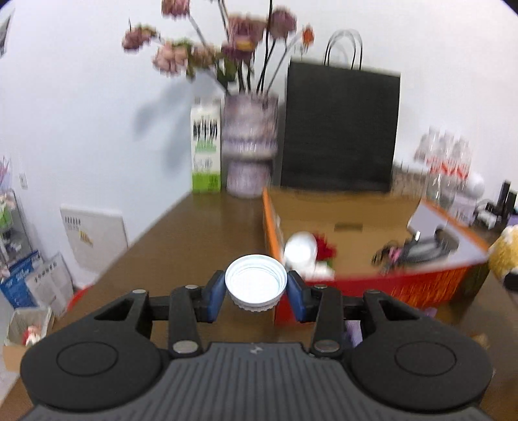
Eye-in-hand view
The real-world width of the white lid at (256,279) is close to 35 mm.
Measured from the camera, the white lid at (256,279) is 136 mm away.
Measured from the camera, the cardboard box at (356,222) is 424 mm away.
